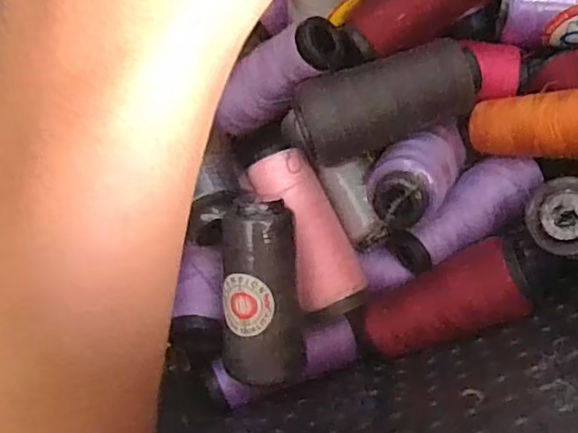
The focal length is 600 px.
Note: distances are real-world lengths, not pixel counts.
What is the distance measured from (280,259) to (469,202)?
5.10 inches

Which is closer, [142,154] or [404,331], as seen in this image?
[142,154]

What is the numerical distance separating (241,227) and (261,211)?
0.057 ft

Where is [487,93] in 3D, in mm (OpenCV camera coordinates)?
(135, -83, 398)

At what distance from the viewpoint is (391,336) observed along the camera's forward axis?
373 mm

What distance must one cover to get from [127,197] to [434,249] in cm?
29.0

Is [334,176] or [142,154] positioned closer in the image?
[142,154]

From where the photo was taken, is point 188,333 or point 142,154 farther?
point 188,333

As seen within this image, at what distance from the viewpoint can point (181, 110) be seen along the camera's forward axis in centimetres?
11.9

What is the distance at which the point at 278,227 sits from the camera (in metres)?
0.353

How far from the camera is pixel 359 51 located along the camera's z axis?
37.4cm

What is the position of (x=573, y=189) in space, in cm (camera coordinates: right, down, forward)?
(15.8, -1.5, 31.9)

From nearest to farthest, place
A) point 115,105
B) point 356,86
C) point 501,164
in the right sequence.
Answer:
point 115,105 → point 356,86 → point 501,164

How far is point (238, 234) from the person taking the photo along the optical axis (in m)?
0.357

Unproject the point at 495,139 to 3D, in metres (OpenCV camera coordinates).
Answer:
(0.134, -0.050, 0.379)

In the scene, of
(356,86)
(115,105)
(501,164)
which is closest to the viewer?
(115,105)

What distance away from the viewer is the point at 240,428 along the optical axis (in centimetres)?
40.5

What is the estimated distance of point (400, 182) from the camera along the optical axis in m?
0.333

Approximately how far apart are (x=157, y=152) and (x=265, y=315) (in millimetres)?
243

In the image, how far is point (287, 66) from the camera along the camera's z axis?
1.237ft

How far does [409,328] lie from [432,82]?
0.152m

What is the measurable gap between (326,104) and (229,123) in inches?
4.00

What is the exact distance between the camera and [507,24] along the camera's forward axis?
0.394 metres
